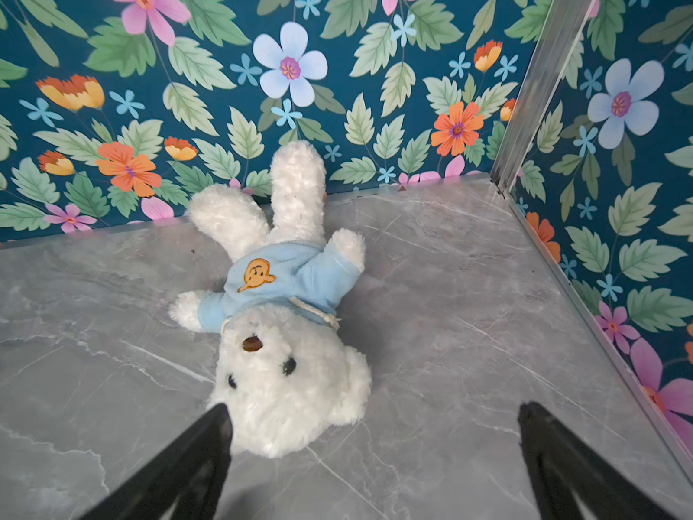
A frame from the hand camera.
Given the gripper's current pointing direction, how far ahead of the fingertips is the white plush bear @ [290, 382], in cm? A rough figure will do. about 10 cm
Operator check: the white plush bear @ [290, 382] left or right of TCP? left
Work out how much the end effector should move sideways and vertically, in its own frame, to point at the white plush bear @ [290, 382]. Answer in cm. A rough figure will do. 6 cm to the left, 10 cm down
